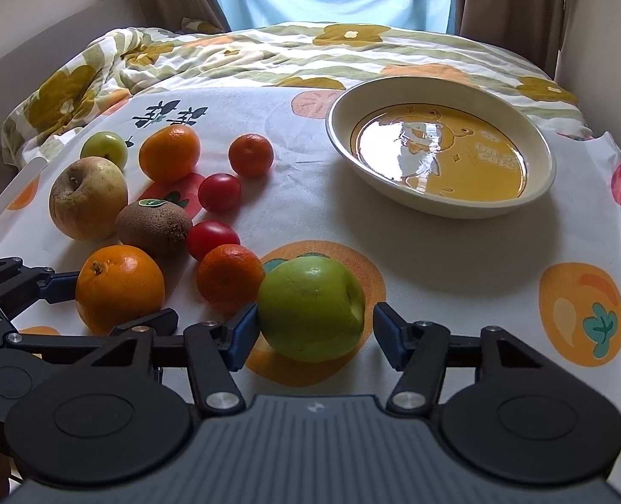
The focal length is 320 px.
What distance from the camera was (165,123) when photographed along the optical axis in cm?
34.2

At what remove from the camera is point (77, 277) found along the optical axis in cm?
16.3

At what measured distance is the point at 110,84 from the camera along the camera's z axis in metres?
0.847

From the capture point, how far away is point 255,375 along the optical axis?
161mm

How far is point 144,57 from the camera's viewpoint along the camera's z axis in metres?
0.997

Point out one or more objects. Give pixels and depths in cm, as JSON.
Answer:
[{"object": "round green apple", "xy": [312, 308], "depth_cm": 12.1}]

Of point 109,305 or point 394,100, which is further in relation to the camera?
point 394,100

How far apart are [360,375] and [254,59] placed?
1.064 metres

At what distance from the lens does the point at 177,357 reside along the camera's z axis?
0.087 metres

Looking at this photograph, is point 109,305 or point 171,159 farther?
point 171,159

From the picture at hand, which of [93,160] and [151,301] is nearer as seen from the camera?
[151,301]

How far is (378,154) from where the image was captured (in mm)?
251

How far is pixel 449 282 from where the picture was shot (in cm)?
18.3

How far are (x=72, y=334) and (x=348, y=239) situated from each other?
21.4cm

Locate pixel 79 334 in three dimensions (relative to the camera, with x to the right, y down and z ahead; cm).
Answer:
(-16.6, 6.2, 17.9)

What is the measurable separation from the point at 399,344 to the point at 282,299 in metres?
0.049

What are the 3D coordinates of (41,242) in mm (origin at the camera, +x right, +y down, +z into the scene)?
(-279, -5, 241)

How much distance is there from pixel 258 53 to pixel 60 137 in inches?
28.96
